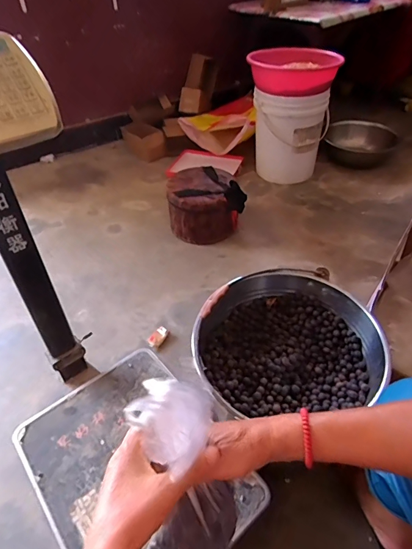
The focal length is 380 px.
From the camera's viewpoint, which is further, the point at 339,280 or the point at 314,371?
the point at 339,280

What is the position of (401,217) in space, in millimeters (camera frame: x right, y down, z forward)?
(739, -216, 1390)

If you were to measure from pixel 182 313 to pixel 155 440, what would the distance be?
2.586 ft

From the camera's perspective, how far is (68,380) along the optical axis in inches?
35.37

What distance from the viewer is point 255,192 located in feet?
5.390

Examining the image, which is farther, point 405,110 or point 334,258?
point 405,110

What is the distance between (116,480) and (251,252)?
1000 mm

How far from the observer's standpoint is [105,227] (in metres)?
1.413

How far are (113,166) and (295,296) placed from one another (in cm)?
130.4

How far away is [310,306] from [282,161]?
97.7 centimetres

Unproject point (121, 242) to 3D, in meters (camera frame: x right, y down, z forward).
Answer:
(-0.300, -0.117, 1.351)

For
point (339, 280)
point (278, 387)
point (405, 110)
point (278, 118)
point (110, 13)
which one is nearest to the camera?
point (278, 387)

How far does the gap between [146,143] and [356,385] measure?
1442 mm

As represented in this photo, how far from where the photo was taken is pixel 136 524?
30.2cm

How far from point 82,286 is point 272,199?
0.818 meters

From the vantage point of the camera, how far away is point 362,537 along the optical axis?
70.4cm

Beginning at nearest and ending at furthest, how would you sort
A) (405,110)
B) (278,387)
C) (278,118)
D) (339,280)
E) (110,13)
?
(278,387) → (339,280) → (278,118) → (110,13) → (405,110)

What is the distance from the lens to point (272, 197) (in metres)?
1.546

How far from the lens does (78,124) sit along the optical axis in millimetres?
1839

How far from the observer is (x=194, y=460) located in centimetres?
33.4

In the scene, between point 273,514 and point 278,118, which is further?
point 278,118

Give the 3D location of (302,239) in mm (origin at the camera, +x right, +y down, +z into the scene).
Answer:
(348, -128, 1346)

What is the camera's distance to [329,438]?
0.362m
